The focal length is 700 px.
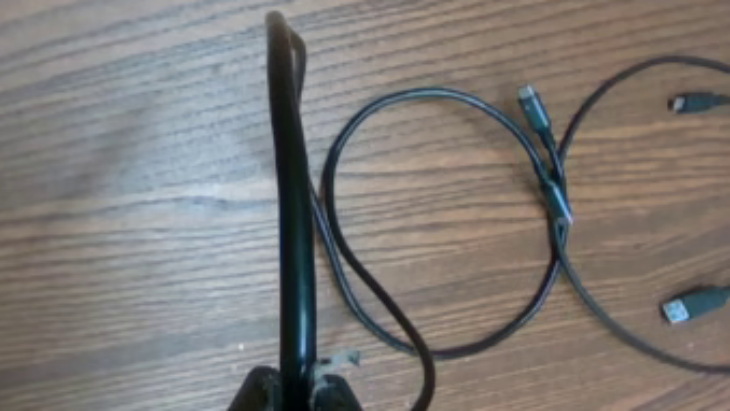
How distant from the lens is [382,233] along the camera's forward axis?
38.4 centimetres

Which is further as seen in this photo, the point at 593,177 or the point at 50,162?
the point at 593,177

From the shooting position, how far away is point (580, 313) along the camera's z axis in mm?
432

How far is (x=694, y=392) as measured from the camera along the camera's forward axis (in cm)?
46.2

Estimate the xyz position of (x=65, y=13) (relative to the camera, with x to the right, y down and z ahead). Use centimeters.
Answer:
(-14.5, -9.3, 32.3)

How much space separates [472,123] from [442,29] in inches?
2.23

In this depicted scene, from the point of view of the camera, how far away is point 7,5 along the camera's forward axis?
314mm

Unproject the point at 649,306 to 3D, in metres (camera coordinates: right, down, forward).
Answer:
(0.174, 0.061, 0.450)

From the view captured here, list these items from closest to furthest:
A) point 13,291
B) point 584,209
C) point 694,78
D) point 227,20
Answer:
point 13,291, point 227,20, point 584,209, point 694,78

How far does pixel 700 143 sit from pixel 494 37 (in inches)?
6.38

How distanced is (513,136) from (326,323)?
154mm

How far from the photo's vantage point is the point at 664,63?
0.457m

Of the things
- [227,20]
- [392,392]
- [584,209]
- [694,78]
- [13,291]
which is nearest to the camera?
[13,291]

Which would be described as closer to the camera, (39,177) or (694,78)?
(39,177)

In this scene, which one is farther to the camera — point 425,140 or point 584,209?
point 584,209

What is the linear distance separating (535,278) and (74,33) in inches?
11.26

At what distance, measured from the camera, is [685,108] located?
1.509ft

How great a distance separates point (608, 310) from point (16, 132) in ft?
1.139

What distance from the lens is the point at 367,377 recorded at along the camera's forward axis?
381 millimetres

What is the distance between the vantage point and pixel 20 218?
1.038 feet

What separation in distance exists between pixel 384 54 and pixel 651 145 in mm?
186

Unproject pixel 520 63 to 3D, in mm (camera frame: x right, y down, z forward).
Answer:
(91, -84, 417)

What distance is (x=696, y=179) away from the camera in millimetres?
465
